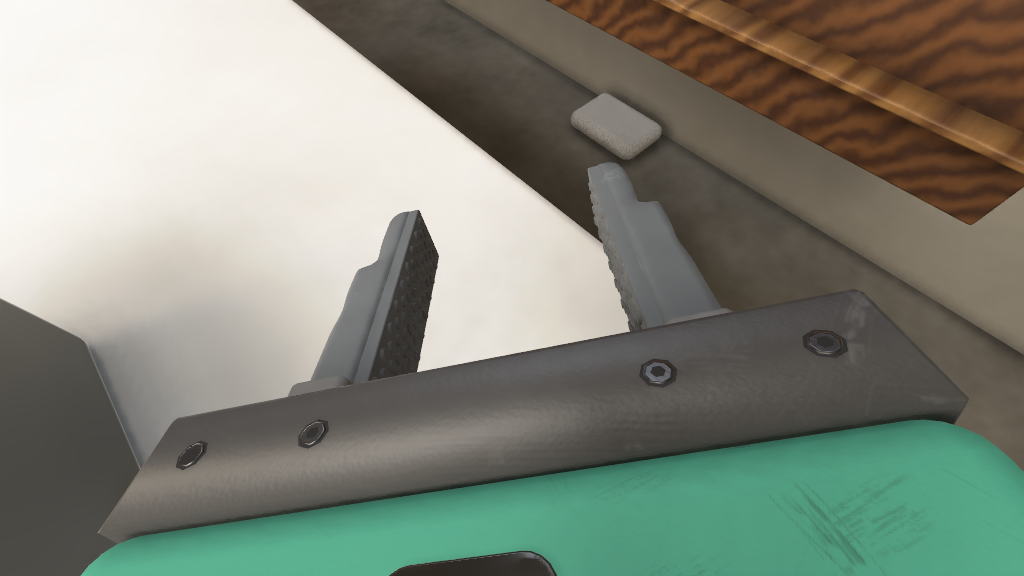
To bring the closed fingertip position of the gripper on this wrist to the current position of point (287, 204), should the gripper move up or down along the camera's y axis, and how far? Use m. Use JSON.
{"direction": "up", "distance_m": 0.041}

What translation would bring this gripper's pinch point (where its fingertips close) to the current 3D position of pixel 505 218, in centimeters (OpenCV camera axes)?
(-0.4, -2.8, 19.0)

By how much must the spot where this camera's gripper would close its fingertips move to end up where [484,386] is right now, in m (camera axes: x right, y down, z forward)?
(-0.003, 0.039, -0.086)

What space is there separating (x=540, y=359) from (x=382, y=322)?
52 mm

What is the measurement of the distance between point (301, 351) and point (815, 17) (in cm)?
57.2

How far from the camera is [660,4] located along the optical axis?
0.571m

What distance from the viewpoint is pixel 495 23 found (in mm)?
1742

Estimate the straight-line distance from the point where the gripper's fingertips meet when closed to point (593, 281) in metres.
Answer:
0.171

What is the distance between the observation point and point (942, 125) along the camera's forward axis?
15.71 inches

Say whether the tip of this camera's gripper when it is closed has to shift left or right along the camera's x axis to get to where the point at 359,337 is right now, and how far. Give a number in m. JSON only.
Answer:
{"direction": "left", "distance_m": 0.033}

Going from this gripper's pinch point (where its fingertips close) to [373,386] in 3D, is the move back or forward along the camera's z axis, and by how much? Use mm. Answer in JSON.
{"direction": "back", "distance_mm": 80}

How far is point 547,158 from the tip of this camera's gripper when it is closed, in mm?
1316

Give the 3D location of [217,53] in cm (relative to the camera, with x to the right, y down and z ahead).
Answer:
(-30.6, -24.4, 46.4)

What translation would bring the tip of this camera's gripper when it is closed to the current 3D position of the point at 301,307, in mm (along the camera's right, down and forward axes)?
(-143, 38, 154)

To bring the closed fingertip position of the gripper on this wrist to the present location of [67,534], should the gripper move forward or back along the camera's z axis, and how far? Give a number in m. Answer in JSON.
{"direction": "forward", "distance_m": 0.025}

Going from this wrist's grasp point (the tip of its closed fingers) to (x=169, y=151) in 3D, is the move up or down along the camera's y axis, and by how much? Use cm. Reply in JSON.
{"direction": "up", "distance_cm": 9.4}

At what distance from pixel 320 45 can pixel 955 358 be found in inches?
55.85

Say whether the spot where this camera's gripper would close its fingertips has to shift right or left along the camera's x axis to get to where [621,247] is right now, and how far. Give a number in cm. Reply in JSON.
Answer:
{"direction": "right", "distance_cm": 2.7}

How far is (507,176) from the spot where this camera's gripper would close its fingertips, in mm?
223

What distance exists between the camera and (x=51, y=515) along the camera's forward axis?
175mm
